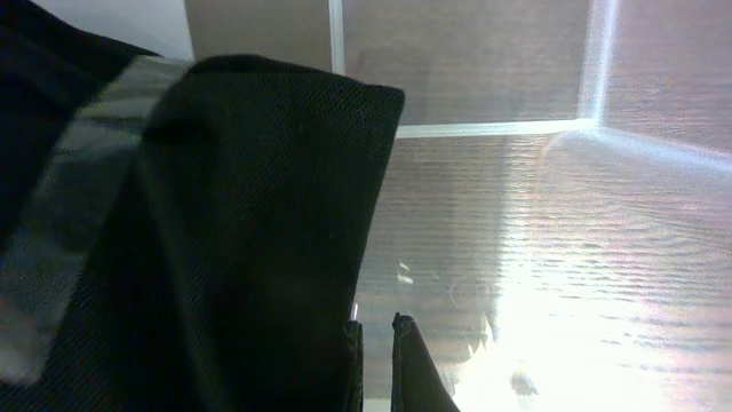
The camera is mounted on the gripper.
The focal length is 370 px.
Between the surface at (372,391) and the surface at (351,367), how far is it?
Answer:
Around 0.076 m.
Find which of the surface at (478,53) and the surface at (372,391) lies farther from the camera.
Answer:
The surface at (372,391).
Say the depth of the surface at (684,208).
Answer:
Around 0.120 m.
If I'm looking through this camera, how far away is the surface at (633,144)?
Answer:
Around 0.115 m.
